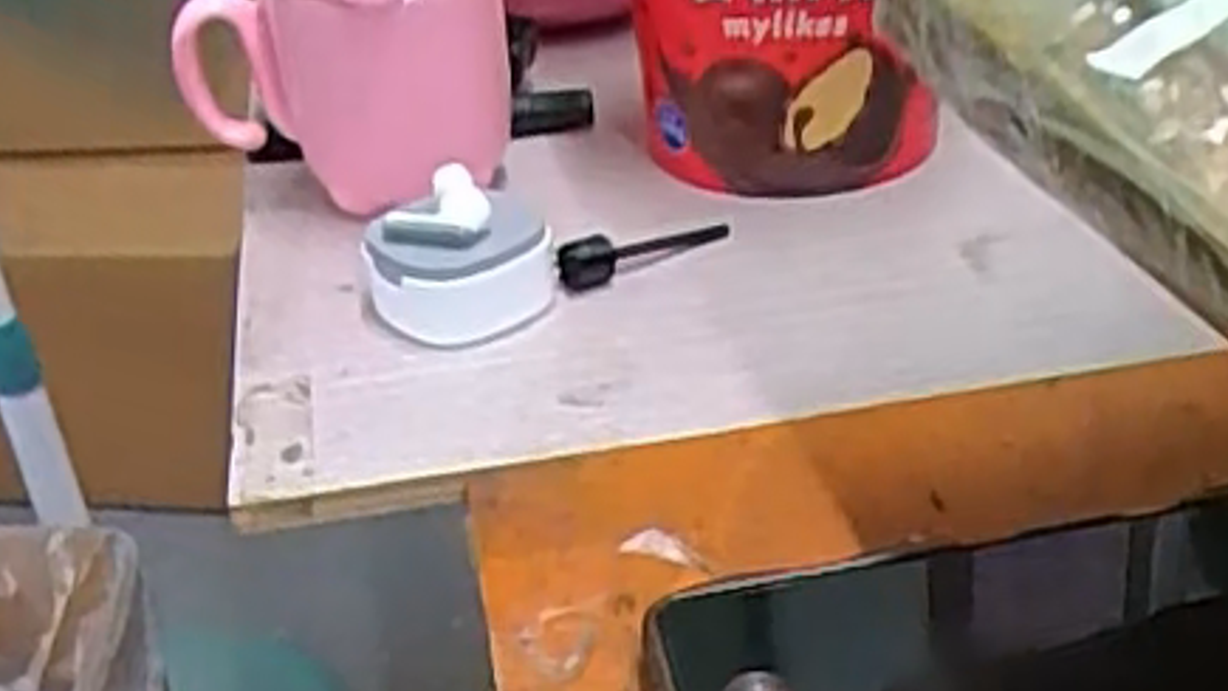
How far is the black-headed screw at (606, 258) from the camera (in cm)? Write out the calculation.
Edges: (559, 281), (728, 225)
Real size: about 5.9 cm
Size in the image = sqrt((728 - 559)^2 + (281 - 225)^2) = 178 px
Focal length: about 1600 px
Distance = focal length * real size / size in the image = 1600 * 5.9 / 178 = 53.0 cm
